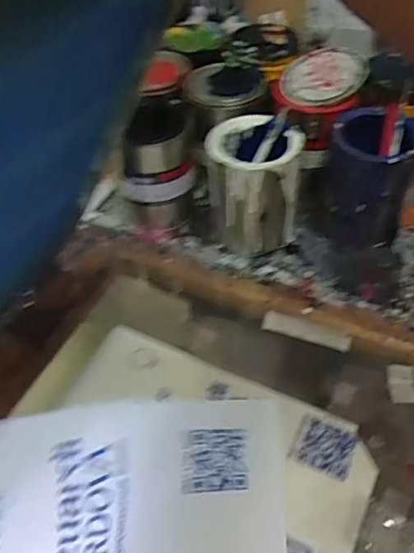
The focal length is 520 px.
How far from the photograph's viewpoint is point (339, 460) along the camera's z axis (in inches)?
19.40

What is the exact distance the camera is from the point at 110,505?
0.378 meters

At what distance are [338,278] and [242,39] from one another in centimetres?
36.5

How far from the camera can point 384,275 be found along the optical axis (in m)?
0.645

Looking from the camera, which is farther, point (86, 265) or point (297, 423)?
point (86, 265)

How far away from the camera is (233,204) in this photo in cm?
61.5

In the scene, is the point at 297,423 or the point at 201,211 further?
the point at 201,211

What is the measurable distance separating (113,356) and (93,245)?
174 mm

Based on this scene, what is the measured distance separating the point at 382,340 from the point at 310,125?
0.905ft

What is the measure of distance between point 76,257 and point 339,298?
33.9 centimetres

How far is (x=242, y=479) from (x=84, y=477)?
133 millimetres

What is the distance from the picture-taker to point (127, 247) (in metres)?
0.675

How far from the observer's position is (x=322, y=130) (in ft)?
2.162

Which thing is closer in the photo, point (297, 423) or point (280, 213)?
point (297, 423)

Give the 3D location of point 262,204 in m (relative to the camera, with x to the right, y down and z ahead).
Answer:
(0.064, -0.083, 0.610)

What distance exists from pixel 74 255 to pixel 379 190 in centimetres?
38.9

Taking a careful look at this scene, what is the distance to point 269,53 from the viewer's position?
2.377 ft

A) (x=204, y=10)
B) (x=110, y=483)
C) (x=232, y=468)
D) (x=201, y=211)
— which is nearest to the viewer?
(x=110, y=483)

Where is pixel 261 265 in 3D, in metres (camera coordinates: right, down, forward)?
(0.068, -0.013, 0.654)

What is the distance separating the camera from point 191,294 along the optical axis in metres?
0.694

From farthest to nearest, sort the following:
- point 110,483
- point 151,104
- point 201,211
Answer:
point 201,211
point 151,104
point 110,483

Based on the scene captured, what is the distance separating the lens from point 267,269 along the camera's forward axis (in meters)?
0.651

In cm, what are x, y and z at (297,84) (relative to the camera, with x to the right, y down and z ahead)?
(11.2, -23.8, 65.8)
